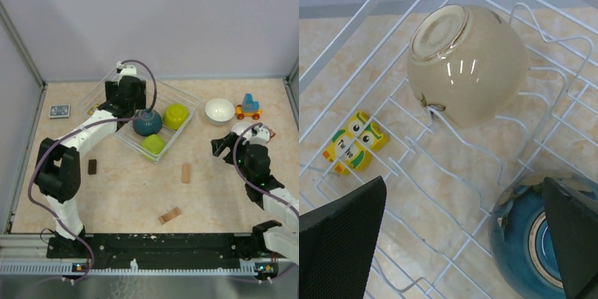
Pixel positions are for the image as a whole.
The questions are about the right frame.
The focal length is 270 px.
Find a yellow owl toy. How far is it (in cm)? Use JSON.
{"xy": [356, 145], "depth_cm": 31.2}
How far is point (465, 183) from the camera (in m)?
0.30
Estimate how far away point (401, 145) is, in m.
0.32
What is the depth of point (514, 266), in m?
0.21
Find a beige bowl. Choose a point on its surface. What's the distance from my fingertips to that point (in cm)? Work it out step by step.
Where the fingertips would meet: pixel (464, 184), depth ≈ 14.9 cm
Beige bowl: pixel (466, 59), depth ≈ 20.7 cm
Ahead = object depth − fingertip depth = 20.7 − 14.9 = 5.8 cm
Right of the fingertips ≈ 0.2 cm
Down from the fingertips ≈ -8.9 cm
Straight-line distance = √(ahead² + right² + down²) = √(5.8² + 0.2² + (-8.9)²) = 10.6 cm
